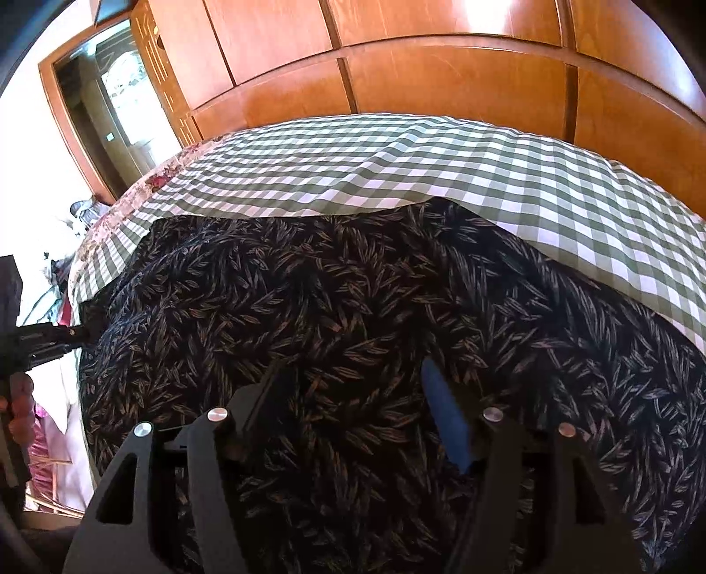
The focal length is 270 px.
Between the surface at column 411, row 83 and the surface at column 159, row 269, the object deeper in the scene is the surface at column 411, row 83.
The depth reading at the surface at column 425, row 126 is 288 millimeters.
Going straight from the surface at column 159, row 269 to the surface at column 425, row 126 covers 333 millimeters.
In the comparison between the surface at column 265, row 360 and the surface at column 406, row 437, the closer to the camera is the surface at column 406, row 437.
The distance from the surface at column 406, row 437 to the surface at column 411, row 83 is 451 millimeters.
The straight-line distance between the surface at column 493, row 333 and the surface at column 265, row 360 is 100 millimeters.
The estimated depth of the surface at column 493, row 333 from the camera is 96 millimeters.
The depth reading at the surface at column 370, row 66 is 328 millimeters.
